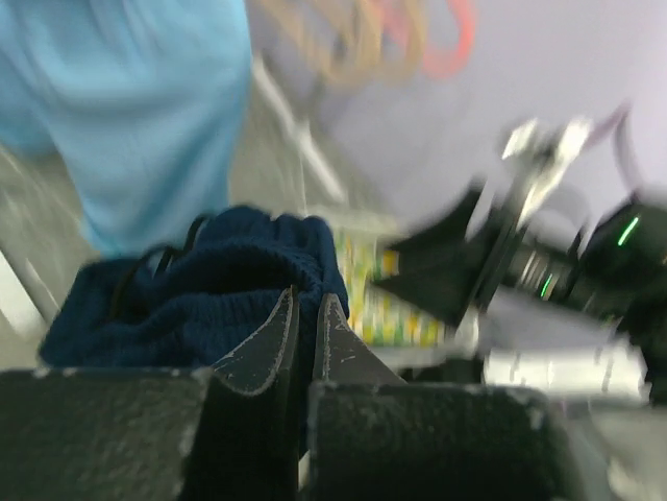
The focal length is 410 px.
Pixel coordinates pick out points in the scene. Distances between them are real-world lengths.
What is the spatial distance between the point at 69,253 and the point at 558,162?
0.567 meters

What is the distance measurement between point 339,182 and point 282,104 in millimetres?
198

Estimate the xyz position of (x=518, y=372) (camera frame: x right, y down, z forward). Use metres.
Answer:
(0.259, 0.165, 0.563)

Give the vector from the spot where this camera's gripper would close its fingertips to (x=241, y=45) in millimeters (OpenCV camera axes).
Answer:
(-53, -151, 111)

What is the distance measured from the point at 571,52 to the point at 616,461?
2.728 ft

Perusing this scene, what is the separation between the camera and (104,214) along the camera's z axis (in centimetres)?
49.7

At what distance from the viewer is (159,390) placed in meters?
0.034

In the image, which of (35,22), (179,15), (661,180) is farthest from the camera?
(661,180)

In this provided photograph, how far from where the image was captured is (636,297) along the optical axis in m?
0.307

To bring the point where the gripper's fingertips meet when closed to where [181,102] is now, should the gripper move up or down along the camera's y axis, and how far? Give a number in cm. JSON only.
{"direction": "up", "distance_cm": 13.2}

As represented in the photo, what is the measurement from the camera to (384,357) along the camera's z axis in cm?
60.0

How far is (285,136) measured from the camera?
0.835m

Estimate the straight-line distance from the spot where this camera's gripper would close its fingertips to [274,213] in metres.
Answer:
0.593

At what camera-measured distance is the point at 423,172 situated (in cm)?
83.7

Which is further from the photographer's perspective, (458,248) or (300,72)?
(300,72)

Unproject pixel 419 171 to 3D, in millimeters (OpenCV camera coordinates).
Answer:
(180, -168, 841)

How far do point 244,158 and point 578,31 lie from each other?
0.565 meters

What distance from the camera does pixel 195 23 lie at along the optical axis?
266 millimetres

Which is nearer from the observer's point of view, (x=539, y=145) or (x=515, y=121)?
(x=539, y=145)

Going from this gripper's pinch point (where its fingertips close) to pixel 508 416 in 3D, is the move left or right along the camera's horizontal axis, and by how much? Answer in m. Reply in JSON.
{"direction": "right", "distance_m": 0.020}

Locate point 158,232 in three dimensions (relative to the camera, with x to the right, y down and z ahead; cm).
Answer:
(-18.8, -2.3, 44.1)

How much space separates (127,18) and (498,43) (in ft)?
1.877

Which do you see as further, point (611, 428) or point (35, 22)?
point (611, 428)

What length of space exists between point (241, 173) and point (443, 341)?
1.484 ft

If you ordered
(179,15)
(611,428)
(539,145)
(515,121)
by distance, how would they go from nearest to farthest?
(179,15) < (539,145) < (515,121) < (611,428)

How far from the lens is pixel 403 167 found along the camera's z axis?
2.823 ft

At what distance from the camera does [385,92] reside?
81.3 cm
